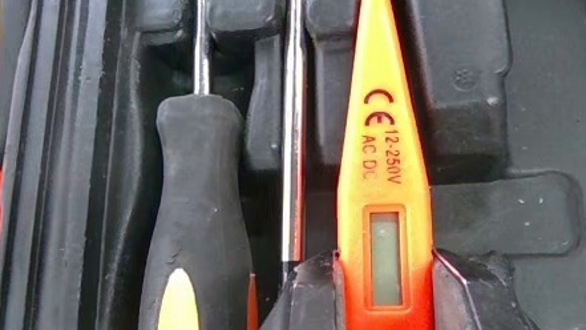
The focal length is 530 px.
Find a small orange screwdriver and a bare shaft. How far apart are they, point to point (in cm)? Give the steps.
Small orange screwdriver: pixel (382, 254), depth ≈ 9.4 cm
Bare shaft: pixel (295, 95), depth ≈ 11.5 cm
Gap in the image plane ≈ 3.8 cm
Depth gap = 11.5 - 9.4 = 2.1 cm
Distance = √(gap in the image plane² + depth gap²) = √(3.8² + 2.1²) = 4.3 cm
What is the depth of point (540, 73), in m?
0.125
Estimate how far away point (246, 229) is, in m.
0.115
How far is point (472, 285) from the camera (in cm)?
8.0
